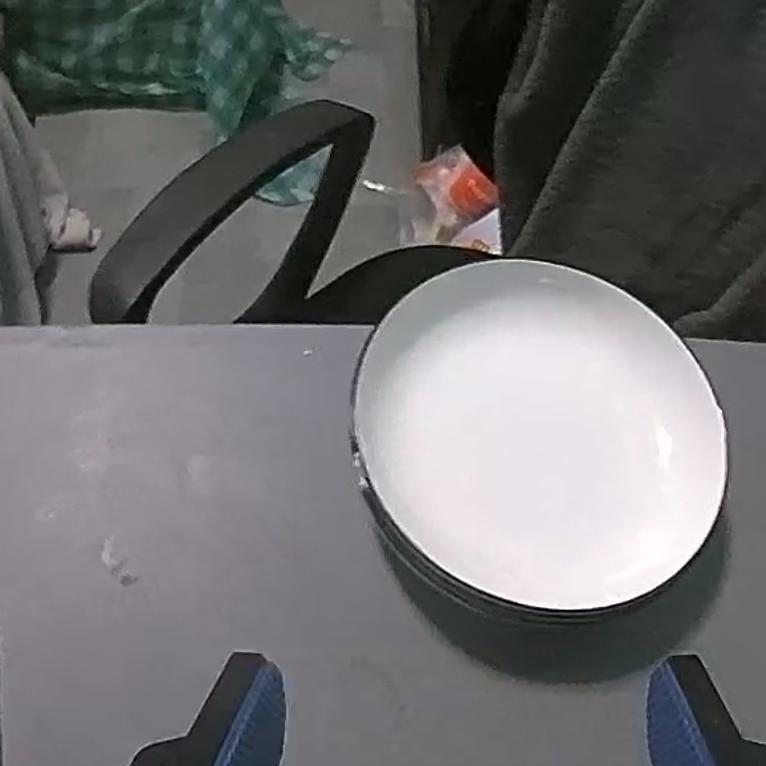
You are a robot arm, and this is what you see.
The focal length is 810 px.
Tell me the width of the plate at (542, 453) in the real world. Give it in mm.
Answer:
Around 168 millimeters, I'd say.
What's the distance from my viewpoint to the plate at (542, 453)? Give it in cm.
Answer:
About 37.1 centimeters from the camera.
